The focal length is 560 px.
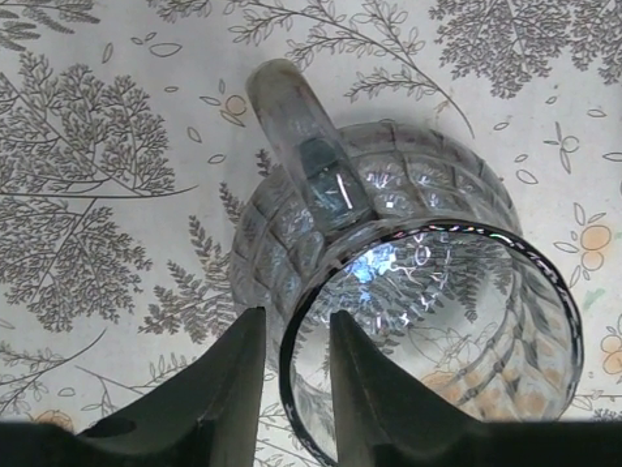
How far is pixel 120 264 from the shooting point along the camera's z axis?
22.3 cm

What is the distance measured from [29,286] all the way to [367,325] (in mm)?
139

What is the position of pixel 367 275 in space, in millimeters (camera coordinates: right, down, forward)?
(23, 17, 227)

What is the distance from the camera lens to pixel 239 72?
208mm

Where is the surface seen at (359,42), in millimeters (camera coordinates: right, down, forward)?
(18, -70, 208)

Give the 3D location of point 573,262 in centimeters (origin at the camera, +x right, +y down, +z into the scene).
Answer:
(11.0, 1.2, 23.5)

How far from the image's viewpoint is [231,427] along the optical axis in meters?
0.09

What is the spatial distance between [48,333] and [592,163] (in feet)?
0.76

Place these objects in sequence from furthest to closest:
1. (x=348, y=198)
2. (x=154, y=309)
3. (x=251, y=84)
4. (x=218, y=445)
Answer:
1. (x=154, y=309)
2. (x=251, y=84)
3. (x=348, y=198)
4. (x=218, y=445)

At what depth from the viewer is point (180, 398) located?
86mm

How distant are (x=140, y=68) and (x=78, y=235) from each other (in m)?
0.07

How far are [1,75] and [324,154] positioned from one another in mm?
136

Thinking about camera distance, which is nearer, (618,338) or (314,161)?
(314,161)

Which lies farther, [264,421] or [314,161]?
[264,421]

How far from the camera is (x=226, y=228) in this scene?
8.77 inches

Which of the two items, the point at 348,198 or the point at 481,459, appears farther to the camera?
the point at 348,198

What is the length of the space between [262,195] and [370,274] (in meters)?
0.06

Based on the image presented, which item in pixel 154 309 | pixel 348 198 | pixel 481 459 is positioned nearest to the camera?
pixel 481 459

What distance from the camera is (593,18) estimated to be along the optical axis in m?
0.21

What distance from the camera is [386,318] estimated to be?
0.24m

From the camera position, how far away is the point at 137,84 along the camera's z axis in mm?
207

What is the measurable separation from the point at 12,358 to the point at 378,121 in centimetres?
17.8

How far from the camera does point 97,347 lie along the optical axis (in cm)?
23.1
